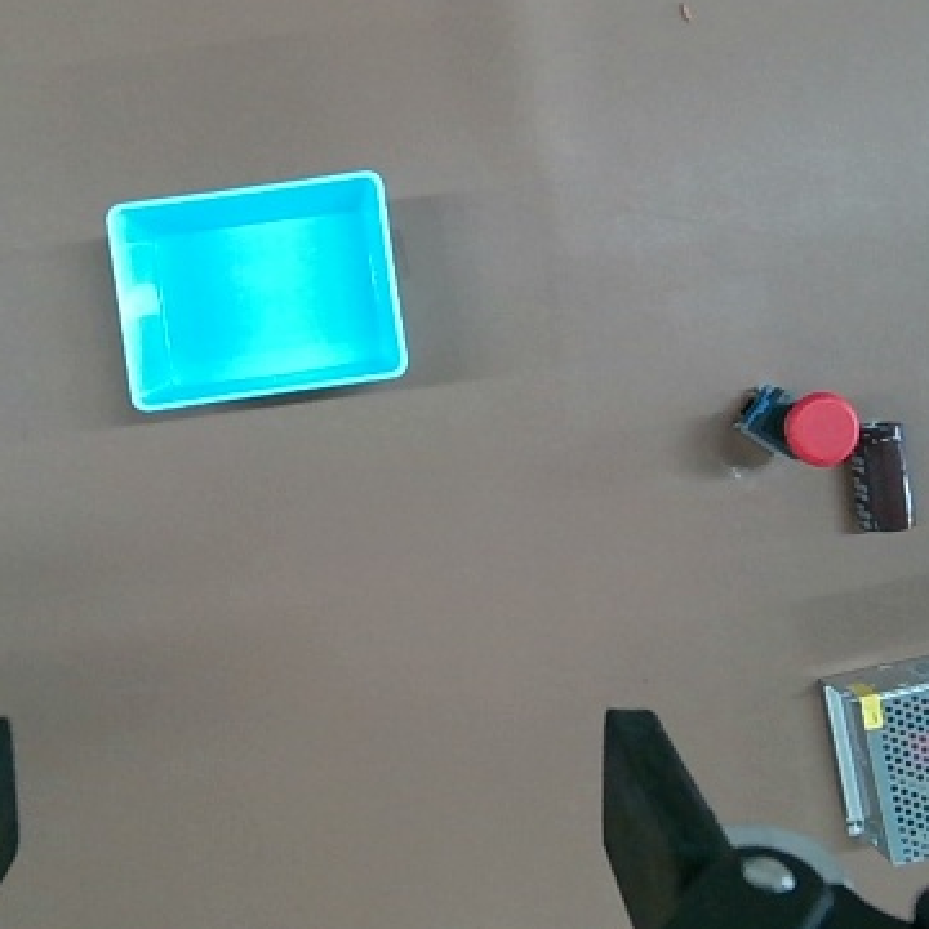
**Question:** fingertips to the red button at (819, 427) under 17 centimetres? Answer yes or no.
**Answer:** No

